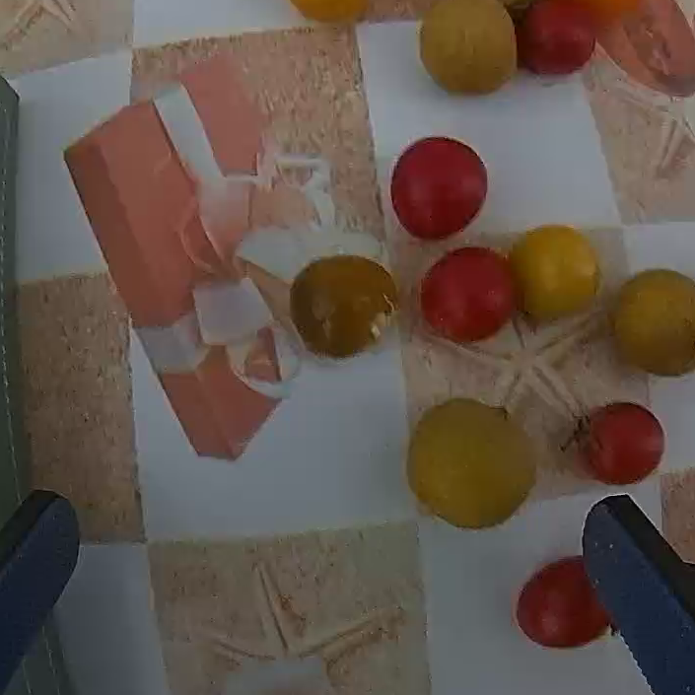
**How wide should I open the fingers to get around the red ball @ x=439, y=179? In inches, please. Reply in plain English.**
In reality, the red ball @ x=439, y=179 is 0.9 in wide.

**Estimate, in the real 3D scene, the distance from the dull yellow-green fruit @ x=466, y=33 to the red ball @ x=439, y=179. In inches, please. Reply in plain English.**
Taking depth into account, the dull yellow-green fruit @ x=466, y=33 and the red ball @ x=439, y=179 are 1.6 in apart.

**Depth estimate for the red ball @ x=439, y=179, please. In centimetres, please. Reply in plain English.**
The range from the camera to the red ball @ x=439, y=179 is 13.2 cm.

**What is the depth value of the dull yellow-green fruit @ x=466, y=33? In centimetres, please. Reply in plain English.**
Measured from the camera, the dull yellow-green fruit @ x=466, y=33 is 13.4 cm away.

